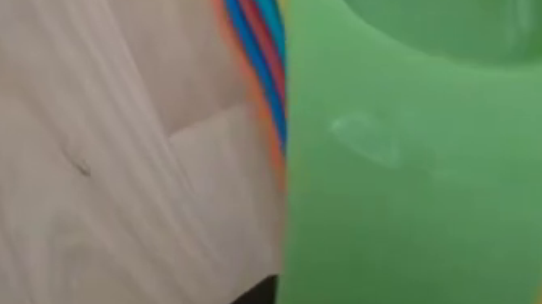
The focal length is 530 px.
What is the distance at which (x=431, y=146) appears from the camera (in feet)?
0.221

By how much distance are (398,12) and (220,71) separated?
6.4 cm

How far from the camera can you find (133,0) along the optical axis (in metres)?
0.151

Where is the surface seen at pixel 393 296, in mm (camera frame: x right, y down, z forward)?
(16, 19, 65)

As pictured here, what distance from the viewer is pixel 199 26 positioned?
14.8 cm

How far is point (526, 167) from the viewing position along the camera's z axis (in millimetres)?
67

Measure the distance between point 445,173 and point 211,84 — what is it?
88 millimetres

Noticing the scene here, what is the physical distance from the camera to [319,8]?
0.240 feet

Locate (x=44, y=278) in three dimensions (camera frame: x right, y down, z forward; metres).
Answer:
(-0.055, 0.031, 0.131)

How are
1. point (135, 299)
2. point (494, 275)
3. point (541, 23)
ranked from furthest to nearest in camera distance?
point (135, 299) → point (541, 23) → point (494, 275)

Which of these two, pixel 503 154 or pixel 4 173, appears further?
pixel 4 173

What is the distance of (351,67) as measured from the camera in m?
0.071

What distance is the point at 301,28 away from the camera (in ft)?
0.239

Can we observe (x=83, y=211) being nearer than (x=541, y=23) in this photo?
No

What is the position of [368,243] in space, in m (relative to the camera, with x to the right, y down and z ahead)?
(0.013, 0.012, 0.066)

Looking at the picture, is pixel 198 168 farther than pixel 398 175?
Yes

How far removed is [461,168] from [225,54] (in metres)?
0.092

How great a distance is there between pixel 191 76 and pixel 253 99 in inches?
0.69

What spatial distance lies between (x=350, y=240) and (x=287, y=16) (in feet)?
0.104

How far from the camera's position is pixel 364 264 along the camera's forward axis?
66 millimetres

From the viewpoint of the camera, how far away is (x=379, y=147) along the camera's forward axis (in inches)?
2.67

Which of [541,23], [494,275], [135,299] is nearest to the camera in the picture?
[494,275]

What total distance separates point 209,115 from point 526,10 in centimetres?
8.1
